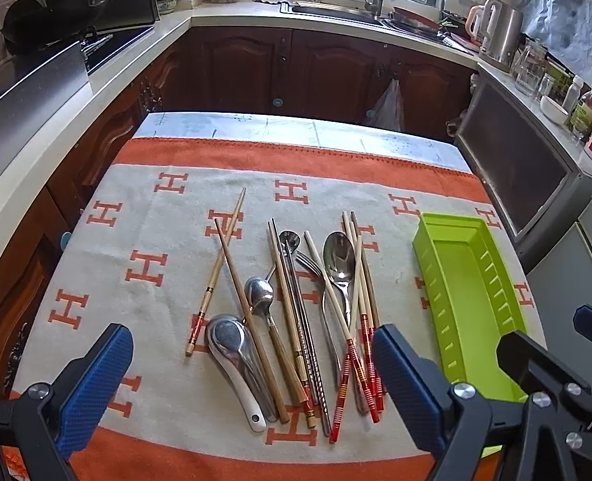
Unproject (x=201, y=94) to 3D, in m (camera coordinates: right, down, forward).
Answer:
(-0.344, -0.554, 1.038)

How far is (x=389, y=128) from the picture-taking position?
1117 millimetres

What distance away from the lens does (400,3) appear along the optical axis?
116.4 centimetres

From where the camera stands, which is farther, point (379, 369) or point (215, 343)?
point (215, 343)

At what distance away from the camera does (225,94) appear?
3.436ft

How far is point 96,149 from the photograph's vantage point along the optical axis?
46.5cm

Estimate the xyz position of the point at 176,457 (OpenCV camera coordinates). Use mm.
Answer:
(-99, 196, 212)

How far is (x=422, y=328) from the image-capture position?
330 millimetres

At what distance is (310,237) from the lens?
1.257 ft

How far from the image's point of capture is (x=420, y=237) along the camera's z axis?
38.1cm

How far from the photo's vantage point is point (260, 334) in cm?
30.4

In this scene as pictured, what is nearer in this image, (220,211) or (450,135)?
(220,211)

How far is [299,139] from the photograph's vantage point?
0.529m

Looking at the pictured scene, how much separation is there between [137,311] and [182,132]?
349 millimetres

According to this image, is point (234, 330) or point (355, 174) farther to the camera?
point (355, 174)

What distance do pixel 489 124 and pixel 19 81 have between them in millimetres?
1288

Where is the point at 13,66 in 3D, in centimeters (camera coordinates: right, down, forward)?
(-73.0, -47.4, 46.1)

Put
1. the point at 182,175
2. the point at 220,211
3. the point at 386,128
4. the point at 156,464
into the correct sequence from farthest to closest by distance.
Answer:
the point at 386,128 → the point at 182,175 → the point at 220,211 → the point at 156,464

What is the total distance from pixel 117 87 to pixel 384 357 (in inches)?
23.92

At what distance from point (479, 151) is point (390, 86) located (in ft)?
1.353

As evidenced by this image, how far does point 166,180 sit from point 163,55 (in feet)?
1.748

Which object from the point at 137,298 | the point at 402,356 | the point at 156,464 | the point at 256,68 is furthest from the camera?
the point at 256,68

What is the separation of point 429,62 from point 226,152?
933 mm
